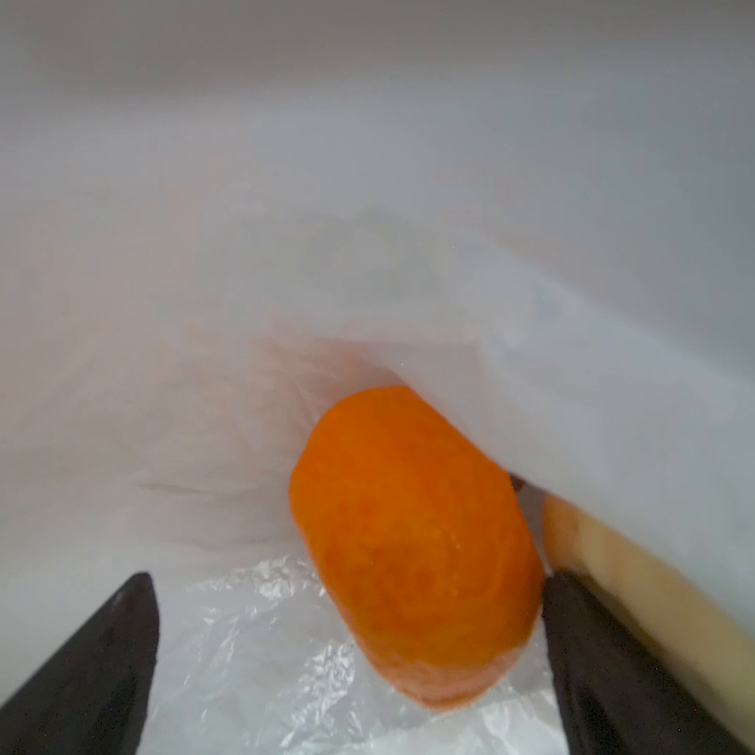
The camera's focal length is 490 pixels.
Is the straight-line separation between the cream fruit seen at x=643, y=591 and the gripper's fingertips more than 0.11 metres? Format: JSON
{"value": false}
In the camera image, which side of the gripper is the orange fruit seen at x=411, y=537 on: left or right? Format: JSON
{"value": "right"}
